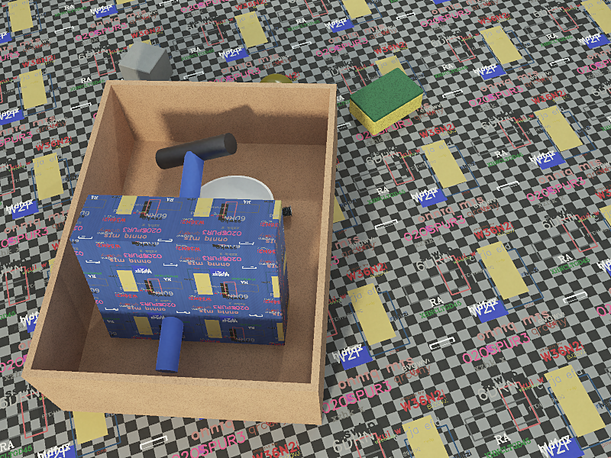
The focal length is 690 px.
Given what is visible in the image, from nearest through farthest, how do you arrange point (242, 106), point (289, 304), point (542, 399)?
point (542, 399)
point (289, 304)
point (242, 106)

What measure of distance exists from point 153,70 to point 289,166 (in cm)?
25.1

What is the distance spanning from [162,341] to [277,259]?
0.177 m

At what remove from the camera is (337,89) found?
1028mm

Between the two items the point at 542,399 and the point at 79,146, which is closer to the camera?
the point at 542,399

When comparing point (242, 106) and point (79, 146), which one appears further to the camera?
point (79, 146)

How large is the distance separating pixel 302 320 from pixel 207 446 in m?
0.182

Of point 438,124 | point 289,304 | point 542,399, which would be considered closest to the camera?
point 542,399

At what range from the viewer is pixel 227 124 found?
3.102 ft

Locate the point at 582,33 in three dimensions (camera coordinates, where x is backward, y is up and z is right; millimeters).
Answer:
(-1063, 303, 428)

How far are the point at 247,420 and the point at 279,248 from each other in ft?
0.678

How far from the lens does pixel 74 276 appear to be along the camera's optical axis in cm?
79.7

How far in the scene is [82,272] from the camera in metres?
0.819

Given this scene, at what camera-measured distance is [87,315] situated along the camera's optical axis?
0.839m

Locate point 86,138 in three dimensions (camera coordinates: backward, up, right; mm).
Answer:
(-1003, 132, -319)

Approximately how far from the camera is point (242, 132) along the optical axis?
959 millimetres

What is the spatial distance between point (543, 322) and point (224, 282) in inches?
15.21

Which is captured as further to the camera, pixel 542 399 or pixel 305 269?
pixel 305 269

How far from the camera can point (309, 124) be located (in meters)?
0.935

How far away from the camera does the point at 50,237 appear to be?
91.8 cm

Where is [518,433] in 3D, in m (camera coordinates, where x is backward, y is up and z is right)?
(-0.758, -0.225, 0.234)

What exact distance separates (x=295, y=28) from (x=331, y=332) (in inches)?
20.55

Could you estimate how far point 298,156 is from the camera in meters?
0.963
